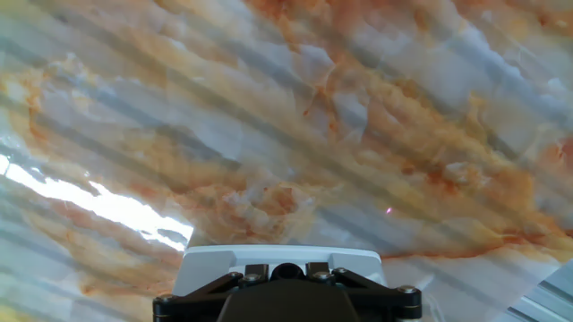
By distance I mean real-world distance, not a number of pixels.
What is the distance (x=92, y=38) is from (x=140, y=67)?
0.111 ft

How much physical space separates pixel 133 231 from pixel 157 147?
0.085 m

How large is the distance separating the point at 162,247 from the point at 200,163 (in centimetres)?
9.2

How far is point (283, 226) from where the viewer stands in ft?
1.121

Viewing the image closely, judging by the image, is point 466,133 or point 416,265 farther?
point 416,265

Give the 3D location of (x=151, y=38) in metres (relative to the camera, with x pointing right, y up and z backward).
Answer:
(-0.091, 0.085, -0.268)

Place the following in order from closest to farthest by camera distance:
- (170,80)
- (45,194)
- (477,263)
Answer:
(170,80), (45,194), (477,263)

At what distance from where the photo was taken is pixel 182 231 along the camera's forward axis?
1.127ft

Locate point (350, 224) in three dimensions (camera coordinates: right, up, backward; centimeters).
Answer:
(5.1, -4.8, -34.1)

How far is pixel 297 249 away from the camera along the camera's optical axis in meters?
0.323

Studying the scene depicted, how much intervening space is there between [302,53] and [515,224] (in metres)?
0.231

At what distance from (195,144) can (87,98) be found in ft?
0.265

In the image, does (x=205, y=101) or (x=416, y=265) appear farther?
(x=416, y=265)

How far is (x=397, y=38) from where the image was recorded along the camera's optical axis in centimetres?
26.9

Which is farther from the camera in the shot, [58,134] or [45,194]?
[45,194]

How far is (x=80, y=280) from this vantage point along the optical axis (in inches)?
14.54

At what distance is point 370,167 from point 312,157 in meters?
0.046

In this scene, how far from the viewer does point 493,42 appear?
0.886 feet

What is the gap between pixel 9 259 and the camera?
1.172 feet

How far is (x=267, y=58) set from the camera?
275 mm

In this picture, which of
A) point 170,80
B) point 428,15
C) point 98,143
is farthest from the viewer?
point 98,143

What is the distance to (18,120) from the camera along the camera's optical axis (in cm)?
29.5

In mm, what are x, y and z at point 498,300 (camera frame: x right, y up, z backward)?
(198, -126, -385)
